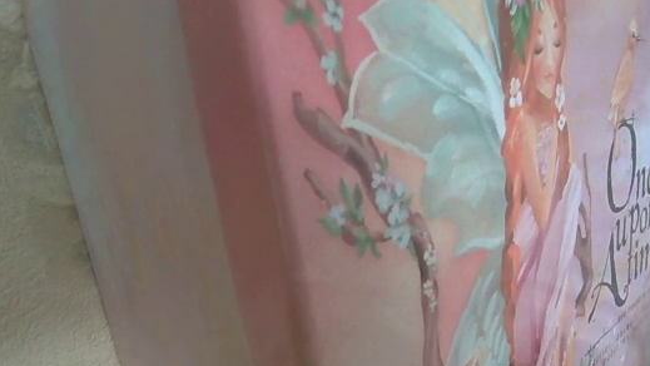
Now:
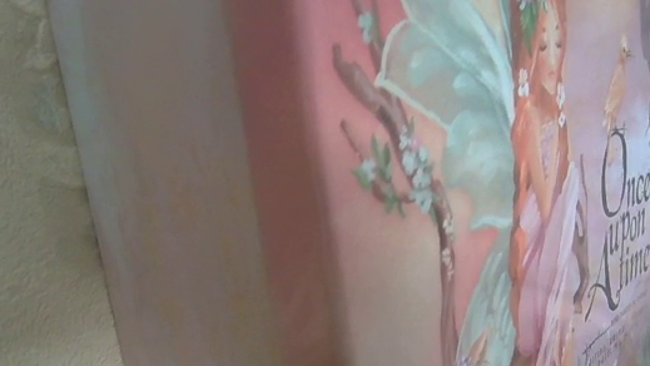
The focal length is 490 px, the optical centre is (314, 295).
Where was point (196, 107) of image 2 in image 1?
[165, 146]
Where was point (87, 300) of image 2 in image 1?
[77, 317]
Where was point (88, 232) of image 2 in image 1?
[78, 250]
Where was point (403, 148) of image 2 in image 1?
[377, 186]
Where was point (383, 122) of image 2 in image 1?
[353, 163]
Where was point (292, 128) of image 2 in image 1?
[254, 178]
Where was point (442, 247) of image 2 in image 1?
[424, 280]
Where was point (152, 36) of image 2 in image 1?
[124, 70]
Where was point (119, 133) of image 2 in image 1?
[100, 159]
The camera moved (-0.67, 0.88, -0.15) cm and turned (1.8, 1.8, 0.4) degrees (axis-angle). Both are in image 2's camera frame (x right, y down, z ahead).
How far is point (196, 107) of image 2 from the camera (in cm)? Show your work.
In image 1: (165, 146)
Lens distortion: small
Without the rotation = (165, 146) rotated by (-1.8, -1.8, -0.4) degrees = (148, 162)
Shift in y = 162 − 107 = 55 px
Pixels from centre = 162 − 295 = -133 px
Depth = (focal length × move down − pixels from centre × move ahead) ÷ shift = (490 × 0.88 − (-133) × (-0.15)) ÷ 55 = (431.2 − 19.95) ÷ 55 = 411.25 ÷ 55 = 7.5 cm
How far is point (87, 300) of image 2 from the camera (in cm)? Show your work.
In image 1: (77, 317)
Lens distortion: small
Without the rotation = (77, 317) rotated by (-1.8, -1.8, -0.4) degrees = (57, 335)
Shift in y = 335 − 300 = 35 px
Pixels from centre = 335 − 295 = 40 px
Depth = (focal length × move down − pixels from centre × move ahead) ÷ shift = (490 × 0.88 − 40 × (-0.15)) ÷ 35 = (431.2 − (-6)) ÷ 35 = 437.2 ÷ 35 = 12.5 cm
